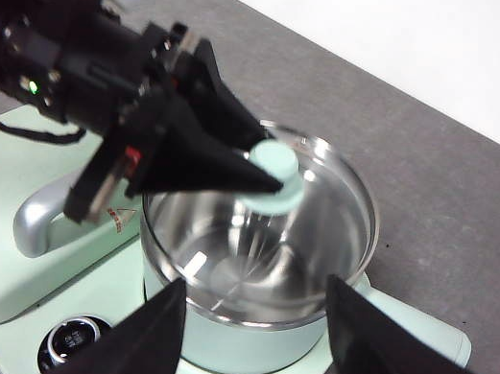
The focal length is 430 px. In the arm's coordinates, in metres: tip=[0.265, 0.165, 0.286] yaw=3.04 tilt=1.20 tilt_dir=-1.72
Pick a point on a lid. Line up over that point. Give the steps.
Lid: at (254, 256)
Spot straight below the gripper: below the picture
Error right in the picture: about 0.020 m
Error up in the picture: about 0.153 m
Picture right, in the arm's axes = (cos(yaw), sin(yaw)) = (cos(3.04), sin(3.04)) = (-0.995, 0.101)
Picture up, in the arm's axes = (-sin(yaw), cos(yaw)) = (-0.101, -0.995)
Move = error right * picture right + error up * picture up = 0.020 * (-0.995, 0.101) + 0.153 * (-0.101, -0.995) = (-0.035, -0.150) m
New position = tip + move = (0.265, 0.165) + (-0.035, -0.150) = (0.230, 0.015) m
Distance to move = sqrt((-0.035)^2 + (-0.150)^2) = 0.154 m
Lined up before moving (within 0.02 m)? 0.154 >= 0.02, so no
